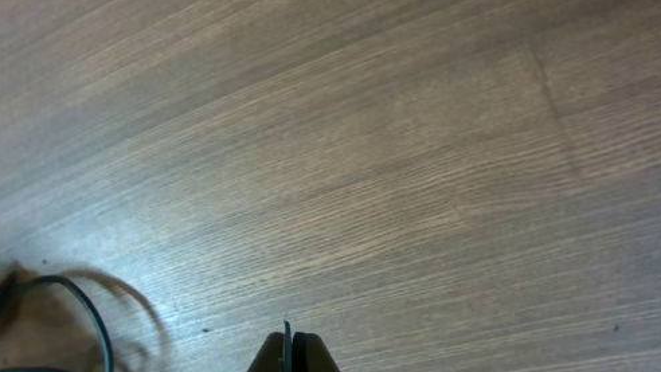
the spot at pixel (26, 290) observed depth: 34.4 centimetres
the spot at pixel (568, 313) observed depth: 26.5 centimetres
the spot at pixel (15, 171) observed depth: 36.7 centimetres
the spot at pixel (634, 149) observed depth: 27.3 centimetres
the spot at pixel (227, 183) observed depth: 32.3 centimetres
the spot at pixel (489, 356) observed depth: 26.9 centimetres
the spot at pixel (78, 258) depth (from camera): 33.9 centimetres
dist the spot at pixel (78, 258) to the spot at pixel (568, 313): 35.4 centimetres
